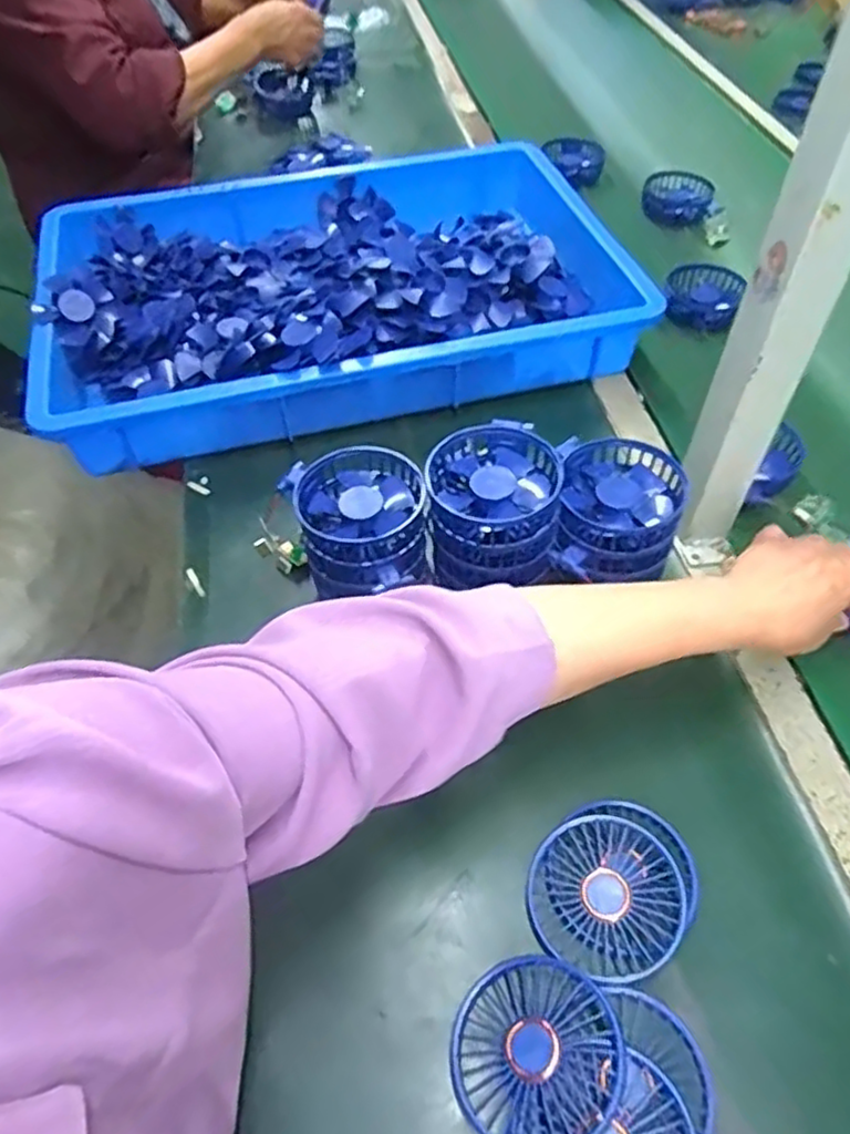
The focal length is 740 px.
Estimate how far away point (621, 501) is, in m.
0.512
